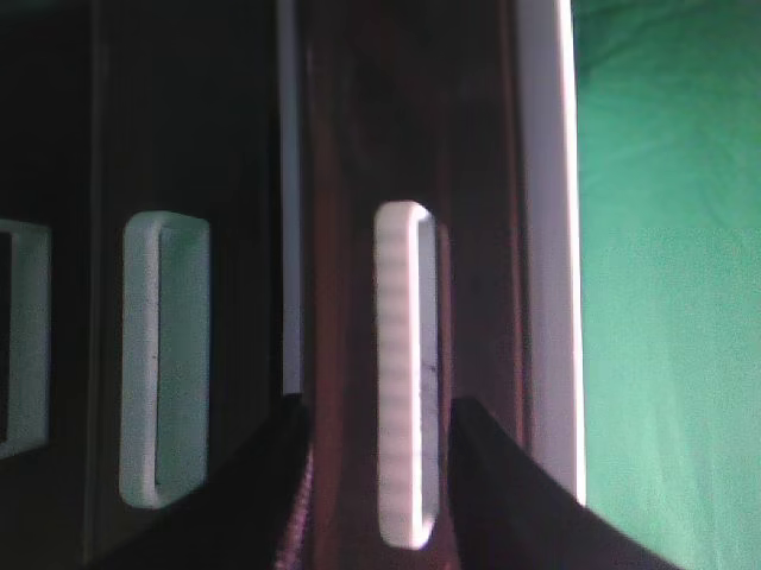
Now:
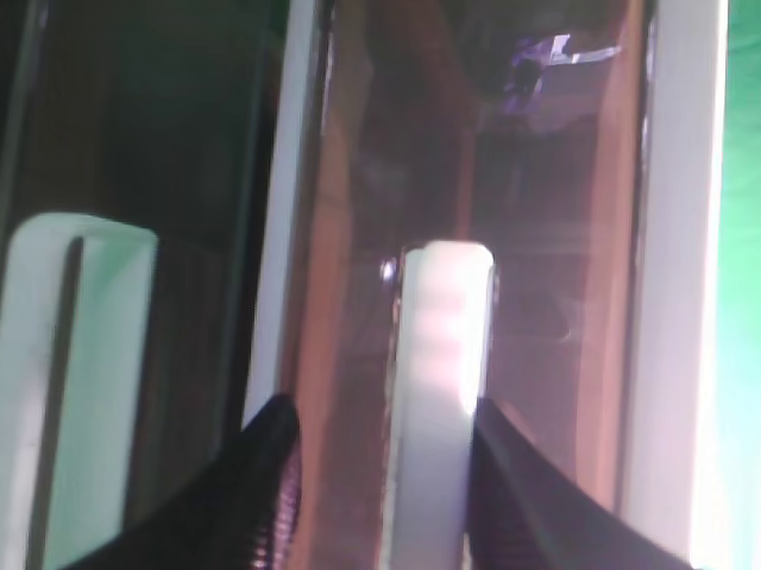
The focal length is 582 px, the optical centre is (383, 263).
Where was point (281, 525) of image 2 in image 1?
on the gripper
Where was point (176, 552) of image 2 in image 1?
on the gripper
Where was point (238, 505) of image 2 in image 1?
on the gripper
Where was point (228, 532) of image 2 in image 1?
on the gripper
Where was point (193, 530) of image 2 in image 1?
on the gripper
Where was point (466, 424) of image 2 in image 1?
moved
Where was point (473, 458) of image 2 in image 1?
on the gripper
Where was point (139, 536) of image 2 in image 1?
on the gripper
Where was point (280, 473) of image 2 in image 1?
on the gripper
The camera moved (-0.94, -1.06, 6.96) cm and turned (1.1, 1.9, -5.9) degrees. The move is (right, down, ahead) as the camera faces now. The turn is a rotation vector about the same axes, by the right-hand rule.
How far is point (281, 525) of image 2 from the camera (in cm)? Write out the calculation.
Same point in image 1: it moves with the camera, so can't triangulate
Depth ≈ 9.7 cm
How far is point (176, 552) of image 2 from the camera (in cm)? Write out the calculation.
Same point in image 1: it moves with the camera, so can't triangulate
Depth ≈ 6.5 cm
